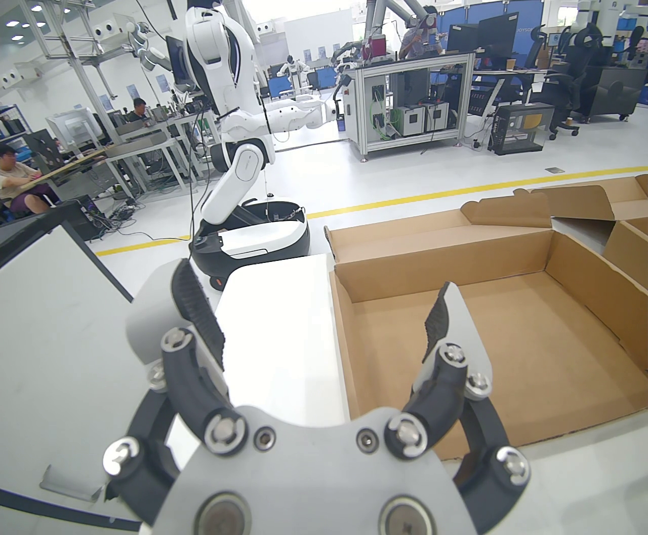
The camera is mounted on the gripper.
range to the spot at pixel 112,111 (centimeters)	328
depth to the spot at pixel 266,143 (centimeters)	119
farther-by the spot at pixel 297,81 vs the spot at pixel 65,142 (centimeters)	155
the spot at pixel 58,137 distance from viewpoint (centimeters)	268
farther from lens, the spot at pixel 347,357 or the spot at pixel 349,108	spot at pixel 349,108
estimated 3D distance, the spot at pixel 65,142 to the spot at pixel 297,81 (centimeters)	366
